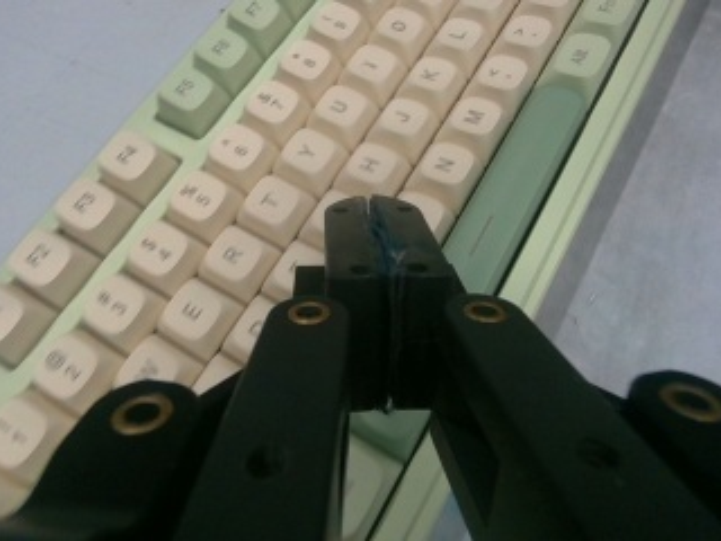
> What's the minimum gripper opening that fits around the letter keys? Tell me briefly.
Something like 1.7 cm.
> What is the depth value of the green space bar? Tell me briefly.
That's 13.6 cm.
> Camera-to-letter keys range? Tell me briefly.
The letter keys sit about 14.4 cm away.
